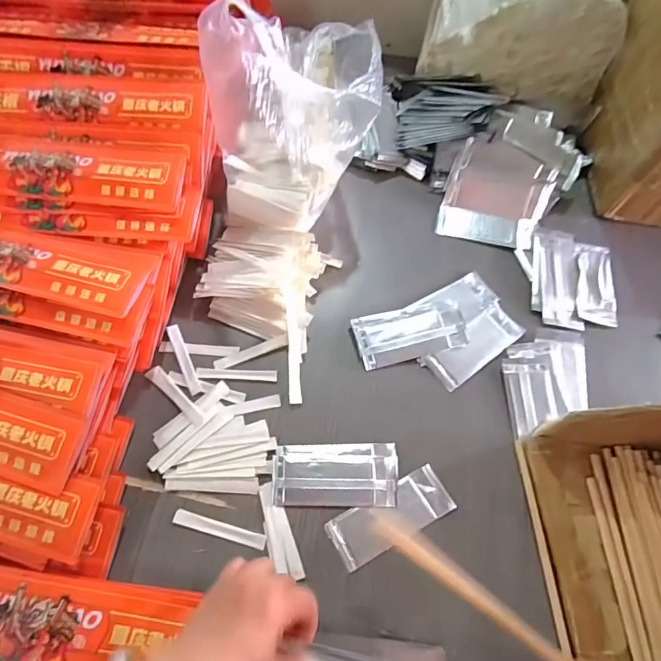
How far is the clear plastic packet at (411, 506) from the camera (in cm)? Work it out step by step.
Endpoints: (335, 549), (442, 483)
Actual span ≈ 12.1 cm
Span in the image = √((442 - 335)² + (549 - 483)²) = 126 px
Focal length ≈ 430 px
Distance from the camera = focal length × actual span / span in the image = 430 × 12.1 / 126 = 41.3 cm
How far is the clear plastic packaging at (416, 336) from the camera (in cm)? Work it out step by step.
Endpoints: (356, 346), (464, 321)
Actual span ≈ 13.0 cm
Span in the image = √((464 - 356)² + (346 - 321)²) = 111 px
Distance from the camera = focal length × actual span / span in the image = 430 × 13.0 / 111 = 50.4 cm
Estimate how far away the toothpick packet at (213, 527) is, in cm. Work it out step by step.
Endpoints: (174, 515), (265, 543)
Actual span ≈ 9.3 cm
Span in the image = √((265 - 174)² + (543 - 515)²) = 95 px
Distance from the camera = focal length × actual span / span in the image = 430 × 9.3 / 95 = 42.1 cm
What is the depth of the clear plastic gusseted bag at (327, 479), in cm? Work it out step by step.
Endpoints: (272, 475), (398, 475)
Actual span ≈ 12.8 cm
Span in the image = 398 - 272 = 126 px
Distance from the camera = focal length × actual span / span in the image = 430 × 12.8 / 126 = 43.7 cm
